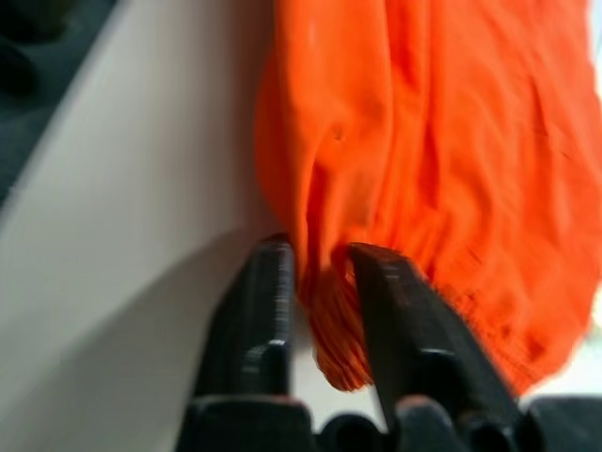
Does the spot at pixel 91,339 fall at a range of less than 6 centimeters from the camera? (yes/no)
No.
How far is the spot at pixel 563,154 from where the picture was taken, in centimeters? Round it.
18 centimeters.
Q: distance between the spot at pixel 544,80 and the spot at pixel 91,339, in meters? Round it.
0.22 meters.
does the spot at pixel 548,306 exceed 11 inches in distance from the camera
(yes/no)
No.
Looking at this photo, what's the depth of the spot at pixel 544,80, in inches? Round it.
7 inches.
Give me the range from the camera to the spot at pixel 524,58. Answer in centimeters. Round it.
17 centimeters.
